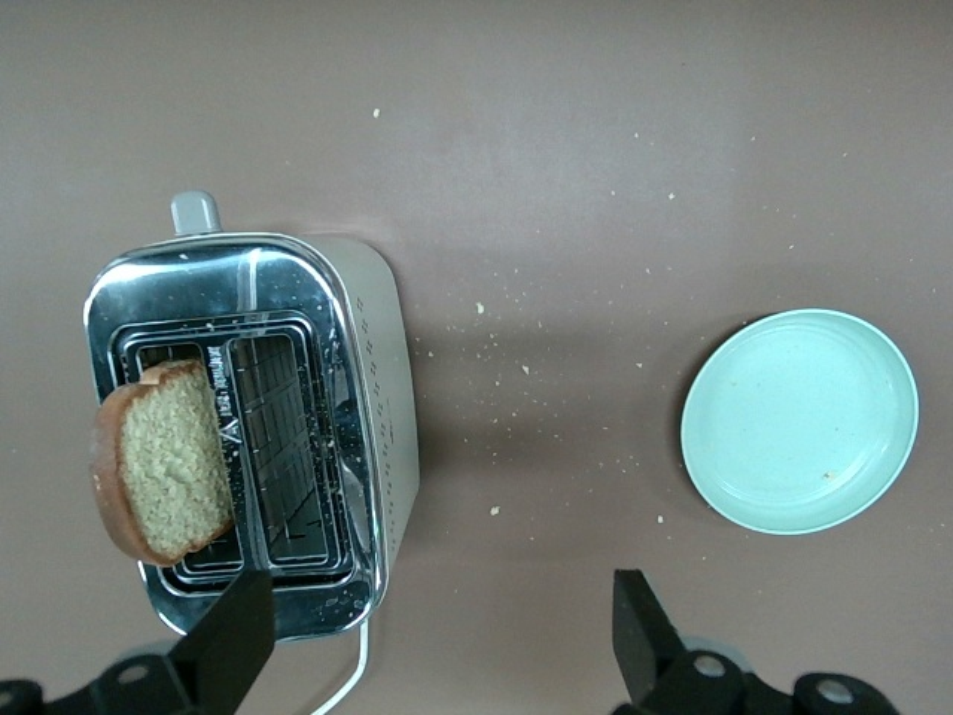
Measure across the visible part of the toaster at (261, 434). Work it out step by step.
Physical size ≈ 24.3 cm
Opposite edges: (229, 232), (294, 638)
Size in the image = √((294 − 229)² + (638 − 232)²) = 411 px
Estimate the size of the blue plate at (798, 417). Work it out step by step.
Physical size ≈ 20.1 cm
Opposite edges: (691, 476), (909, 367)
Size in the image = √((909 − 691)² + (476 − 367)²) = 244 px
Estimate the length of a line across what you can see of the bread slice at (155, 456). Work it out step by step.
Physical size ≈ 10.3 cm
Opposite edges: (142, 375), (174, 562)
Size in the image = √((174 − 142)² + (562 − 375)²) = 190 px
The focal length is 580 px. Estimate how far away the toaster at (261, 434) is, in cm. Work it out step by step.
Distance from the camera = focal length × physical size ÷ size in the image = 580 × 24.3 ÷ 411 = 34.3 cm
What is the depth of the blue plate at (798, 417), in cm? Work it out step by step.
Distance from the camera = focal length × physical size ÷ size in the image = 580 × 20.1 ÷ 244 = 47.8 cm
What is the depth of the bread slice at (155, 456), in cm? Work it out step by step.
Distance from the camera = focal length × physical size ÷ size in the image = 580 × 10.3 ÷ 190 = 31.4 cm
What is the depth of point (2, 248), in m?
0.489
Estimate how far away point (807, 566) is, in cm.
53.7
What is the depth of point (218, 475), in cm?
34.8
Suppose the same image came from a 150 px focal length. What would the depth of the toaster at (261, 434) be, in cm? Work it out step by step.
Distance from the camera = focal length × physical size ÷ size in the image = 150 × 24.3 ÷ 411 = 8.9 cm
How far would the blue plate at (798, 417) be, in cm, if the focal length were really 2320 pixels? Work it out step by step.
Distance from the camera = focal length × physical size ÷ size in the image = 2320 × 20.1 ÷ 244 = 191.1 cm
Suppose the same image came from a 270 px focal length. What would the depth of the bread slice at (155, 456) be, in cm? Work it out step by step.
Distance from the camera = focal length × physical size ÷ size in the image = 270 × 10.3 ÷ 190 = 14.6 cm
